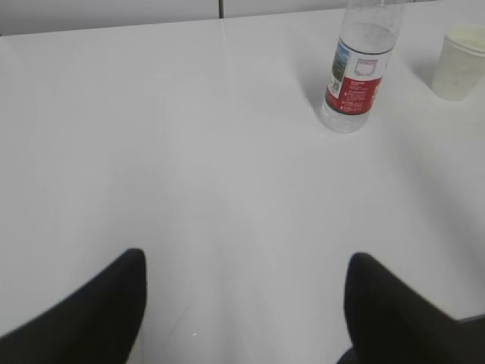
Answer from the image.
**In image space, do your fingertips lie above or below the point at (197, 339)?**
above

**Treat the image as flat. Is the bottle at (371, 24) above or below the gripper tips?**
above

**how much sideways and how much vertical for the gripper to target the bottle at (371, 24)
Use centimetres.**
right 13.5 cm, up 7.3 cm

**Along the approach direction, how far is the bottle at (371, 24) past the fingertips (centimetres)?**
around 33.5 cm

